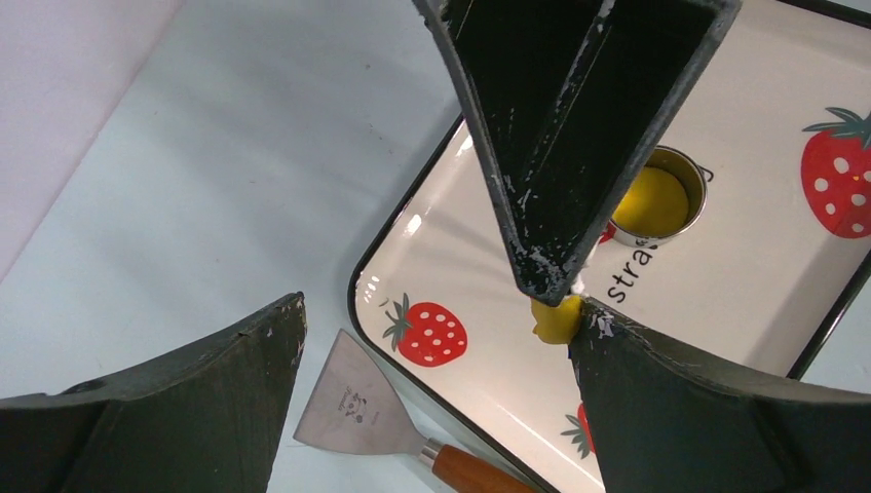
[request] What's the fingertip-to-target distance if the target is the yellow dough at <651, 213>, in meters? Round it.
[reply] 0.20
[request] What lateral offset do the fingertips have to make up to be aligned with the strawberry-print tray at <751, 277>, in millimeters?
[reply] right: 196
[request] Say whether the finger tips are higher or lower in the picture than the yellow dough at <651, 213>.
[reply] lower
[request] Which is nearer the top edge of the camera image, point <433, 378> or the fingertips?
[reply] the fingertips
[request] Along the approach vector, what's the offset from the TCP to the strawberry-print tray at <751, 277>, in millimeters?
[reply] 78
